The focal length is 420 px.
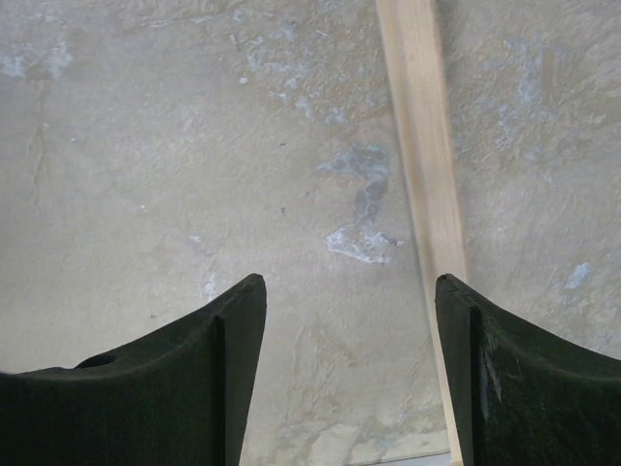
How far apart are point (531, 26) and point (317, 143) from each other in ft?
0.33

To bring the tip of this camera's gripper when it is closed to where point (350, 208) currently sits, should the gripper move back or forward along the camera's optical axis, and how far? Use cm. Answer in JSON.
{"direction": "forward", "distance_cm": 5.1}

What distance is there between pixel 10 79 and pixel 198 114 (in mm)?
81

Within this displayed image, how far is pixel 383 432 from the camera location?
0.809ft

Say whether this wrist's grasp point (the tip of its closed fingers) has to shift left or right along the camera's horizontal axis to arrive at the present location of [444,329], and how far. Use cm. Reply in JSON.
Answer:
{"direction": "right", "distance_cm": 2.9}

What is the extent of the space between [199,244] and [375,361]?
0.369 feet

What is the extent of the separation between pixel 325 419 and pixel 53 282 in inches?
6.48

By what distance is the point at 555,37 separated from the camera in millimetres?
165

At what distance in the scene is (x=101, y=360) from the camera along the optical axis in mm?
80

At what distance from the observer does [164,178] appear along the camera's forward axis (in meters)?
0.20

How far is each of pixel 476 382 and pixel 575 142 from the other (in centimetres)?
13.8

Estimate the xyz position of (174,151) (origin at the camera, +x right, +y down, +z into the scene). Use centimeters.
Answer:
(-6.1, -3.7, 19.9)

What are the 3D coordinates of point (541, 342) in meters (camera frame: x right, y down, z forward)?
(0.048, 0.023, 0.082)

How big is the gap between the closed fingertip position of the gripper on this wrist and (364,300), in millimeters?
71

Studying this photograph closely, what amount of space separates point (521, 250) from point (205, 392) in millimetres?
168

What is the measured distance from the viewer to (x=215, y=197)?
204 millimetres

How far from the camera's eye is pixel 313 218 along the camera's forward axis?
20.3 cm

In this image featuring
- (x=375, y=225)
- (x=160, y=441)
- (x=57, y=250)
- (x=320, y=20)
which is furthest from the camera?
(x=57, y=250)

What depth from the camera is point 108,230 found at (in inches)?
8.50

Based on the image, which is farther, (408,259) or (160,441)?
(408,259)

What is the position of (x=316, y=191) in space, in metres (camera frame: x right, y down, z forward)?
(0.003, -0.019, 0.198)

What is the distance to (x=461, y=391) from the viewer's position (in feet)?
0.36

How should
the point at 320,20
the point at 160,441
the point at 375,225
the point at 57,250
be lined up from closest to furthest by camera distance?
the point at 160,441 → the point at 320,20 → the point at 375,225 → the point at 57,250

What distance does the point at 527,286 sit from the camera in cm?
20.5

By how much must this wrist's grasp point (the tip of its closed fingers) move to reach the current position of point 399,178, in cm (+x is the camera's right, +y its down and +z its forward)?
(2.7, -4.3, 4.3)

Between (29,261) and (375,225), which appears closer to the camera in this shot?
(375,225)

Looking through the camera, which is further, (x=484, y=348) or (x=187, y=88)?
(x=187, y=88)
